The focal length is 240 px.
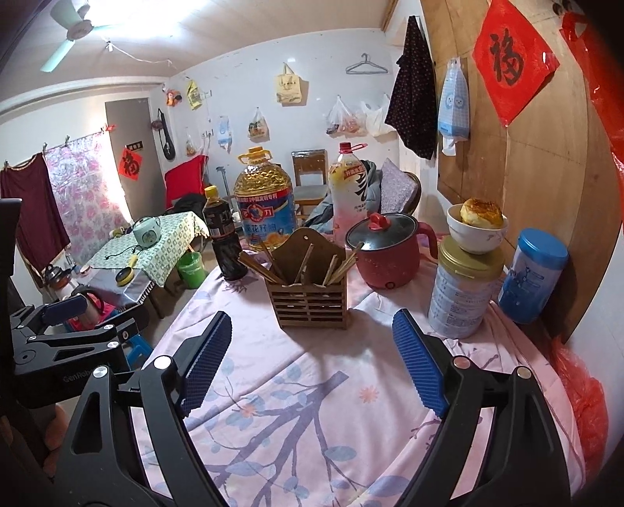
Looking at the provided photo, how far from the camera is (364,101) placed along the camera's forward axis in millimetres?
2089

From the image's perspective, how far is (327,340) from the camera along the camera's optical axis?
45.0cm

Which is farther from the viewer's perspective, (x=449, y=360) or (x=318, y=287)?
(x=318, y=287)

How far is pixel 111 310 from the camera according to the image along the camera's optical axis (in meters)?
0.994

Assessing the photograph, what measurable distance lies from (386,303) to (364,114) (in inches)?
87.46

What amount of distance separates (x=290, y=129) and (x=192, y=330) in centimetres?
239.3

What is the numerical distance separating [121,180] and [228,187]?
1385 mm

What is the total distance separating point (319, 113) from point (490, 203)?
2.356 meters

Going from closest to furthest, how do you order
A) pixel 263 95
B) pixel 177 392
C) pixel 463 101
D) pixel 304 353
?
pixel 177 392 → pixel 304 353 → pixel 463 101 → pixel 263 95

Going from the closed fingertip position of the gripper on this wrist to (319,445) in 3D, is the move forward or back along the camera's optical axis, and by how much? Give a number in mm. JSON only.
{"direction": "forward", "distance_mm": 138}

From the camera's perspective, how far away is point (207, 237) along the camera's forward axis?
205.7 centimetres

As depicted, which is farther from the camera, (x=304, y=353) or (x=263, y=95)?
(x=263, y=95)

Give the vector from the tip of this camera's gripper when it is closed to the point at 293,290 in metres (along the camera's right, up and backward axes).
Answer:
(-0.037, -0.038, -0.304)

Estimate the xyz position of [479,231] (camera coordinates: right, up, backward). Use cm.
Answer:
(25.1, 2.7, -29.7)

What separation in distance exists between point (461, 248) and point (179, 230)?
1.936 metres

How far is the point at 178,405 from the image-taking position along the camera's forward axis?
6.5 centimetres

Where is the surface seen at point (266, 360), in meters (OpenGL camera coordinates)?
(-0.088, -0.212, -0.421)

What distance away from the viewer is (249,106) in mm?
2265

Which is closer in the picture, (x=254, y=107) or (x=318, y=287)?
(x=318, y=287)

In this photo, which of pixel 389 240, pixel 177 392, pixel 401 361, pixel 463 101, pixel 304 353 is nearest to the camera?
pixel 177 392

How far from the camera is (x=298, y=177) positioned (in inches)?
102.52

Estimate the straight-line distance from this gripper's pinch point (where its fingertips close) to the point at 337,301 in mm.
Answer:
314

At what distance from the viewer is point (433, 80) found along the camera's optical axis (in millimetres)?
893

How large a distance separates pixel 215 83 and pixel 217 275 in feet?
8.622

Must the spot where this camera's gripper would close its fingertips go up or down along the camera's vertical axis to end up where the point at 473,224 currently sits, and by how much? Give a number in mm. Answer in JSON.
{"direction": "up", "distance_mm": 76}

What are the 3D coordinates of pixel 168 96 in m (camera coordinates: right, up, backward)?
(-1.829, 1.949, -2.175)

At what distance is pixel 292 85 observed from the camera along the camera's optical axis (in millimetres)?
1981
